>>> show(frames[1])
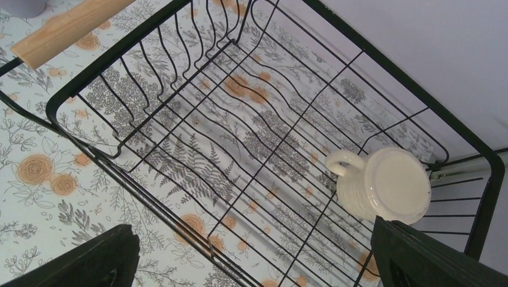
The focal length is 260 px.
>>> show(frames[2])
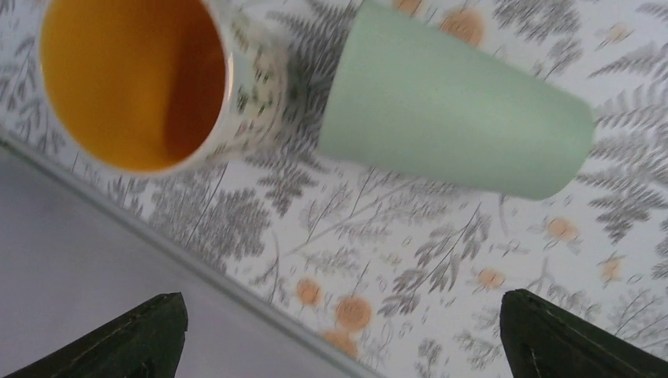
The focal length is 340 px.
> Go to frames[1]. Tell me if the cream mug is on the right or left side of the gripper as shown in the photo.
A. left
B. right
B.
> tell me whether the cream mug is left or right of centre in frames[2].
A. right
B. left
B.
